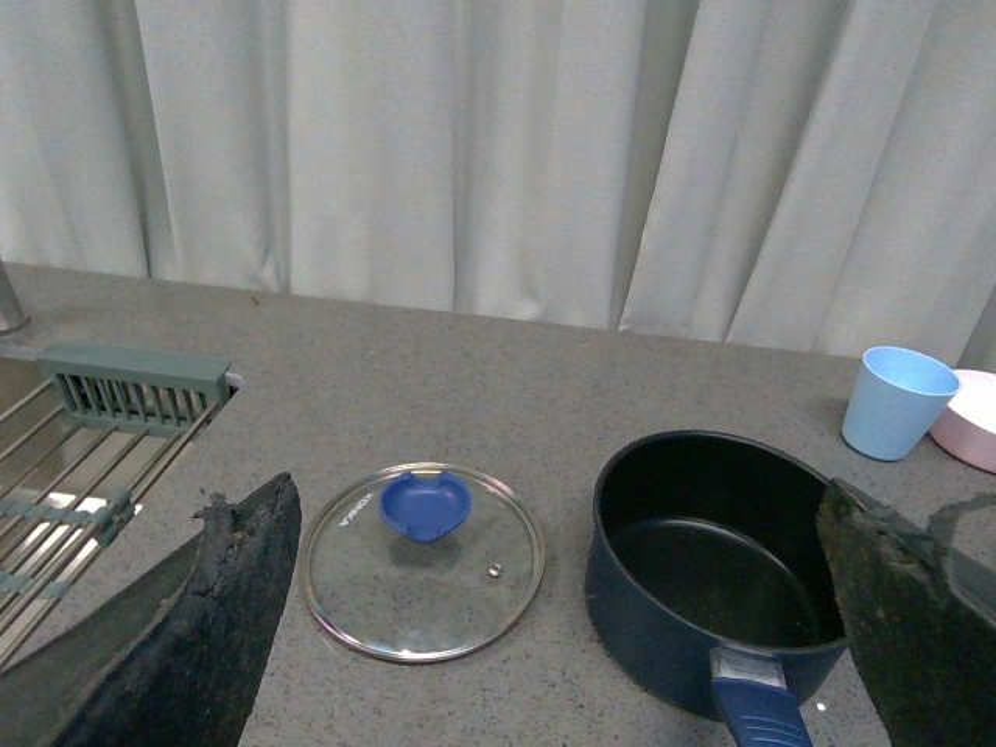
<question>With sorted(objs, key=lambda o: -o.x), would the pot @ x=710, y=587 appear after or before a detection at the image's centre column?</question>
<answer>before</answer>
<question>Would swinging the camera right bring the pot @ x=710, y=587 closer to the middle of the image?</question>
<answer>yes</answer>
